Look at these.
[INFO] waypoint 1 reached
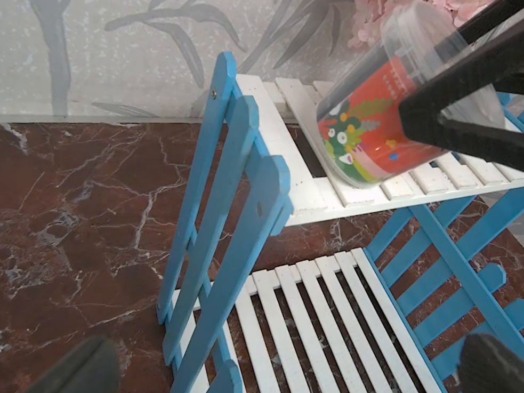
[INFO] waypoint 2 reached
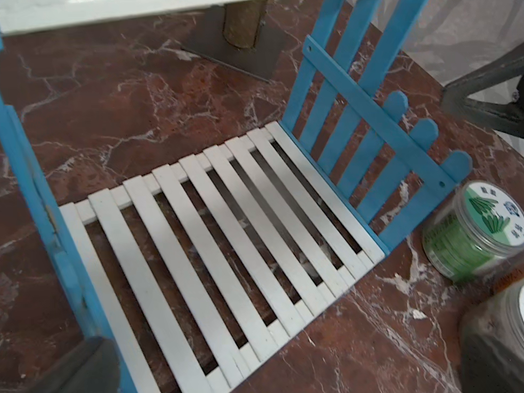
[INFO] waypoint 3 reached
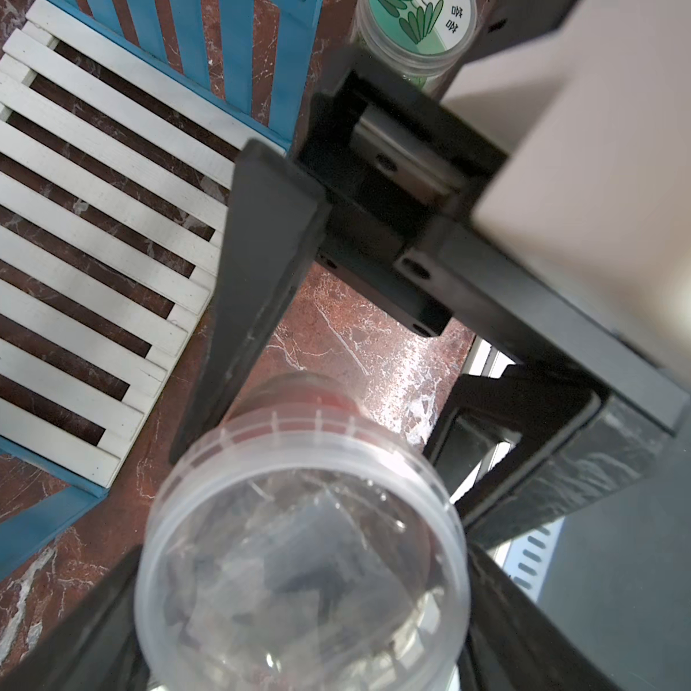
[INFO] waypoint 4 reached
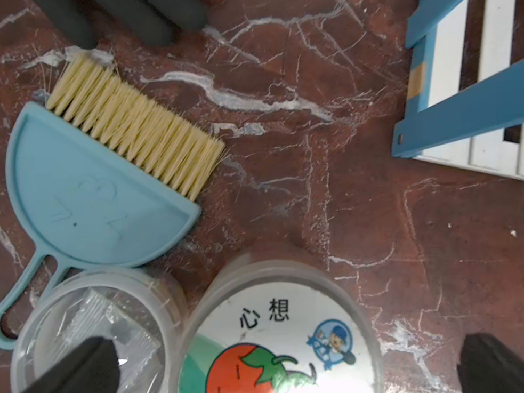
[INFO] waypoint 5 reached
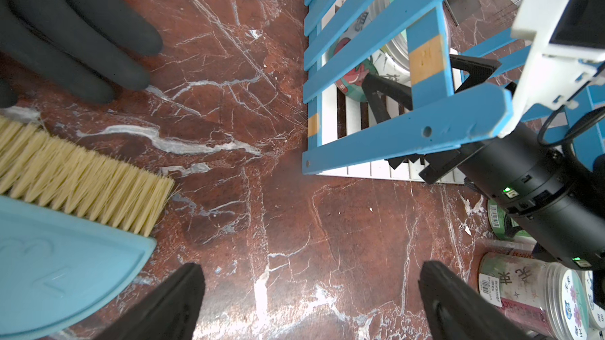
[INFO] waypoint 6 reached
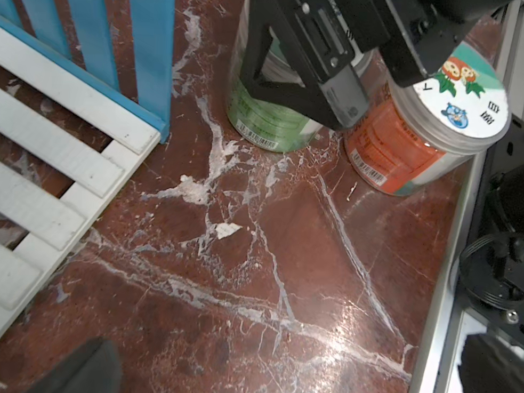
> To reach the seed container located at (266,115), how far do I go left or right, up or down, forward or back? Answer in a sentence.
Shift 14mm left, 2mm up and 153mm forward.
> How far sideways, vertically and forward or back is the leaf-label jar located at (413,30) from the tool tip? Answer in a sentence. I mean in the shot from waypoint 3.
75mm right, 147mm up and 262mm forward to get there.
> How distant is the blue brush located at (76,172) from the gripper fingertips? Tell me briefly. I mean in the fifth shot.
Looks like 159mm.
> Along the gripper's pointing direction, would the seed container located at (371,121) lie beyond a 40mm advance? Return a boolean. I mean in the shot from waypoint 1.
true
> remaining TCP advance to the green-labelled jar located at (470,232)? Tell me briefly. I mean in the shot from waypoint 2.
About 244mm.
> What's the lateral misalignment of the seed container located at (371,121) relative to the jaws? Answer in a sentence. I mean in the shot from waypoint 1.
I'd say 37mm right.
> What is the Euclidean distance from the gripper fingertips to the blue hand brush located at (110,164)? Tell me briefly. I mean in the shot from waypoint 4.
Around 168mm, I'd say.
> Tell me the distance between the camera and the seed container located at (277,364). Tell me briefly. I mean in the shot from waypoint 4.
About 136mm from the camera.
